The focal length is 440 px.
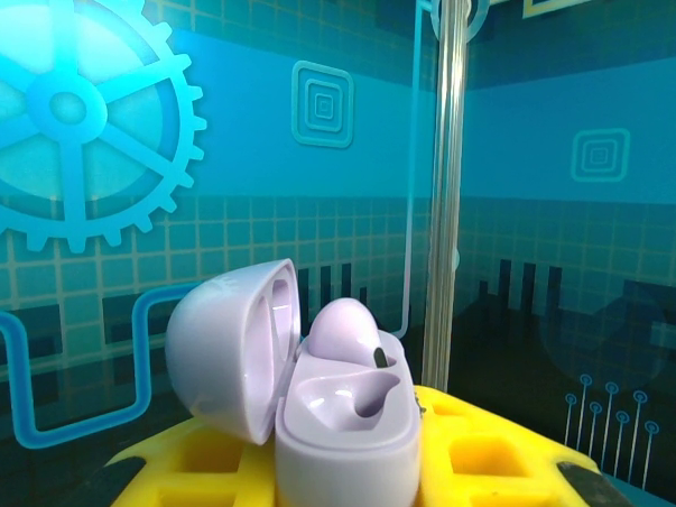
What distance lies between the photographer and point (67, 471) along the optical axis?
471 millimetres

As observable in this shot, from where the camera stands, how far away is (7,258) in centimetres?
41.8

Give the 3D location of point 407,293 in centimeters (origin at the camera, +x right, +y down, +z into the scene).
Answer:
(13.0, 7.4, 81.4)

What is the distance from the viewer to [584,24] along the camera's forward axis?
2.078ft

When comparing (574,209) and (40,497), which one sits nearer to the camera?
(40,497)

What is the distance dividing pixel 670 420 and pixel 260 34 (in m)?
0.76

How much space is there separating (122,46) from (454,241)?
61.0 centimetres

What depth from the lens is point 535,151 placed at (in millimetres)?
703

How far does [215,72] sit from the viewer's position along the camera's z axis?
0.53 meters

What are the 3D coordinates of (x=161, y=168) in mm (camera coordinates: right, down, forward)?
(-203, -98, 504)

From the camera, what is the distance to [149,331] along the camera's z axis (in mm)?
514

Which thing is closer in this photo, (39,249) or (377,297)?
(39,249)

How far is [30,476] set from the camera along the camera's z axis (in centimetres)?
45.0

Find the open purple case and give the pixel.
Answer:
[345,439]

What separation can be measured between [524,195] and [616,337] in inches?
10.13

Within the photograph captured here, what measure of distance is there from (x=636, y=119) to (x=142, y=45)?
0.64 meters

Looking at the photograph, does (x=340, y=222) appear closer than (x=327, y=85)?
No

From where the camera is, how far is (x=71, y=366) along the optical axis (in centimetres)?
46.3
